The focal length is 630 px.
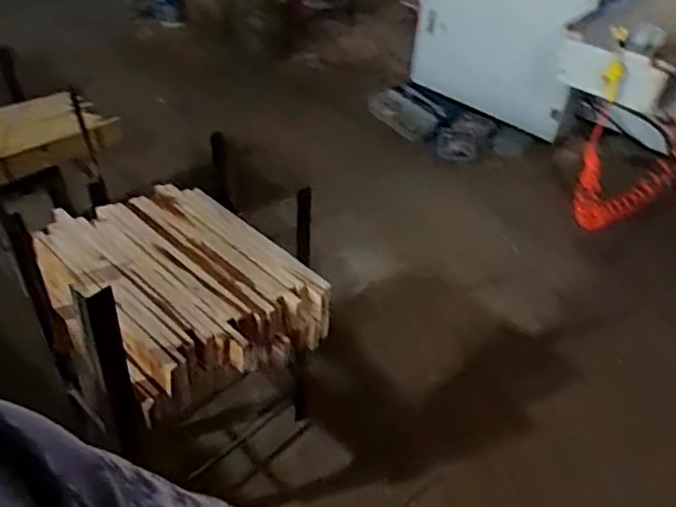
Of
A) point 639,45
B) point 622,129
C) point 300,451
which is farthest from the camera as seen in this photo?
point 622,129

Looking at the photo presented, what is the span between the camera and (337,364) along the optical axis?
192.1cm

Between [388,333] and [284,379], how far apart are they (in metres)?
0.429

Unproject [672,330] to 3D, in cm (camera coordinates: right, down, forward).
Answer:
(115.3, 26.6, 217.5)

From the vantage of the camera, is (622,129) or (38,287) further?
(622,129)

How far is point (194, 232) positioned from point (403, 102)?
1.565m

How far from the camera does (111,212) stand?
1.486 meters

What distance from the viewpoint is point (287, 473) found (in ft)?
5.448

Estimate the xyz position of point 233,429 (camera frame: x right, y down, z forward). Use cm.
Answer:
(-28.7, 48.2, 172.2)

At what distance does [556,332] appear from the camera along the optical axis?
197.6 cm

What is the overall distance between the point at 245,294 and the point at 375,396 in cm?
74.9

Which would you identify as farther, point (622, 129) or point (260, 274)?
point (622, 129)

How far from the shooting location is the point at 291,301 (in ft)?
4.228

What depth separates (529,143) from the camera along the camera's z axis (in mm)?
2736

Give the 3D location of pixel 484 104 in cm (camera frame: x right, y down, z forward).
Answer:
(65.9, -66.7, 283.2)

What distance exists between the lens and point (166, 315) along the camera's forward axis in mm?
1256

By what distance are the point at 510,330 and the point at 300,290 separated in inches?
36.80

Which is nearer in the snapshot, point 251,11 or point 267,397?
point 267,397

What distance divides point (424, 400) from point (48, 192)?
138.6cm

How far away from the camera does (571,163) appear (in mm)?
2692

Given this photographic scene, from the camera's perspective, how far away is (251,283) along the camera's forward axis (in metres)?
1.308

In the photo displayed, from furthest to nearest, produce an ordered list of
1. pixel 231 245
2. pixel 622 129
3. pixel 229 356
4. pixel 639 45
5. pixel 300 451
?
pixel 622 129, pixel 639 45, pixel 300 451, pixel 231 245, pixel 229 356

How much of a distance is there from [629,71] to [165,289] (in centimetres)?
157.0
